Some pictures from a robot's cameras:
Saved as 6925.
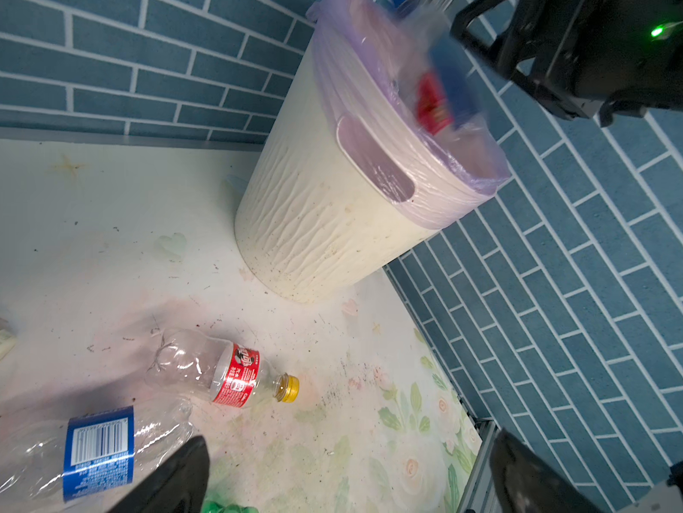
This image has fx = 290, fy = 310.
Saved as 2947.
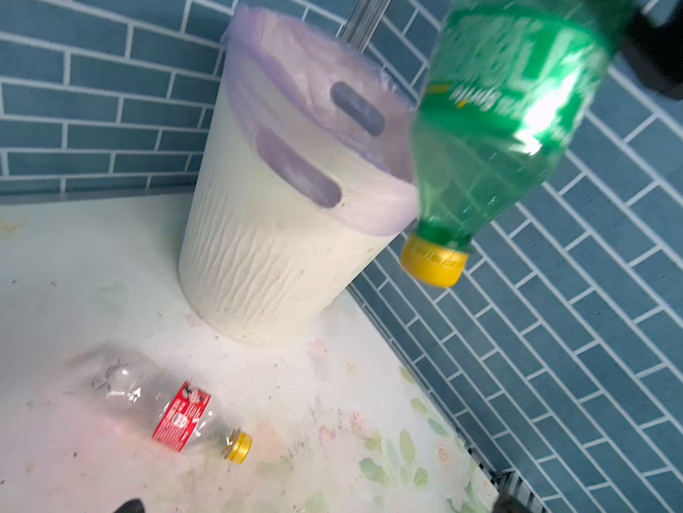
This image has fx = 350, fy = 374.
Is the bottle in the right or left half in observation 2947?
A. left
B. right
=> B. right
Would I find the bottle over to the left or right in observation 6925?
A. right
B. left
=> B. left
